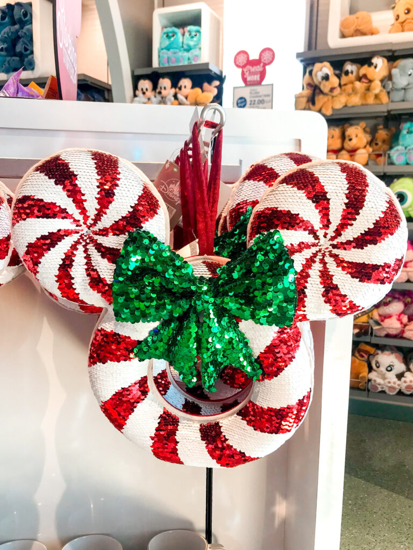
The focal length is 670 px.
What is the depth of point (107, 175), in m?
0.751
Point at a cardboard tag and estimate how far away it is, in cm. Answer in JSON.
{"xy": [170, 190], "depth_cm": 89.3}
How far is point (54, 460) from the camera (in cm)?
110.9
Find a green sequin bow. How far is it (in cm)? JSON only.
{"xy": [203, 304], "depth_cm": 72.7}
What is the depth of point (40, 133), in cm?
98.4
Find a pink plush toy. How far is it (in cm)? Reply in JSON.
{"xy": [390, 315], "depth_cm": 297.4}
